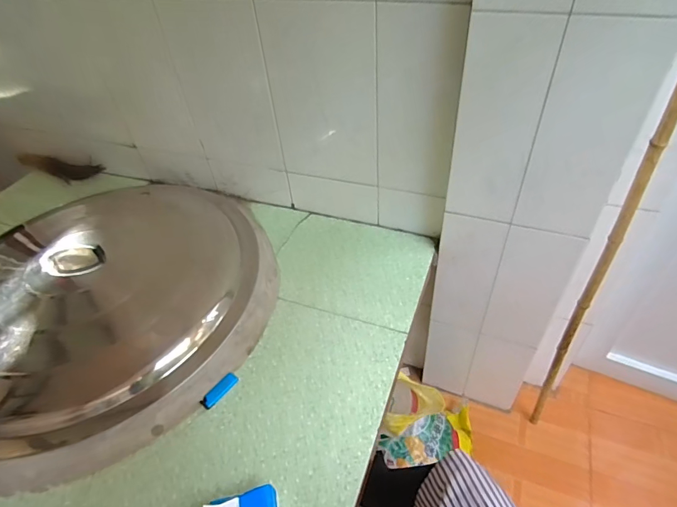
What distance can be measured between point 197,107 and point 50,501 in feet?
2.817

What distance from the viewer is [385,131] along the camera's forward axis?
894mm

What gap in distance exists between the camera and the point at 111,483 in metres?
0.688

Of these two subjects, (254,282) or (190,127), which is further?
(190,127)

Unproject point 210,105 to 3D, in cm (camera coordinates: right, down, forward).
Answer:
(-31.4, -36.3, 102.1)

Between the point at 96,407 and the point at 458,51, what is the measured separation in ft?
3.219

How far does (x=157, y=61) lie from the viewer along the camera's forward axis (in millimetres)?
990

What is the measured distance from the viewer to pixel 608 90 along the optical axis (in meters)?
0.648

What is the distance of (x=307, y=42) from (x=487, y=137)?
1.324ft

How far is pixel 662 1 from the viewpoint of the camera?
21.84 inches

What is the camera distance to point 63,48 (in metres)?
1.101

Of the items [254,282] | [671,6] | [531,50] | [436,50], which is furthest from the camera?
[254,282]

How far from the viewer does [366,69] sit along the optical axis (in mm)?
822

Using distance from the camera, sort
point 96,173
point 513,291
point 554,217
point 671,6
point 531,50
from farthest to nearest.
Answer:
point 96,173, point 513,291, point 554,217, point 531,50, point 671,6

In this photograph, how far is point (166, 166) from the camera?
1.240m

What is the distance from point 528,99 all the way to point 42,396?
1.229 m

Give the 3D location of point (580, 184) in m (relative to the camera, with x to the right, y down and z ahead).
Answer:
(0.446, -0.127, 0.765)

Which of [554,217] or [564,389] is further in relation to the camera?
[564,389]

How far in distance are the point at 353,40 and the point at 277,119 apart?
0.265 metres

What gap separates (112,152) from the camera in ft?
4.252

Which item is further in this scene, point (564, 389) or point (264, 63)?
point (564, 389)

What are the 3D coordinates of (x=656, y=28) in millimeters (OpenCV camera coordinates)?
(441, -313, 578)

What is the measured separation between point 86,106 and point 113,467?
40.11 inches
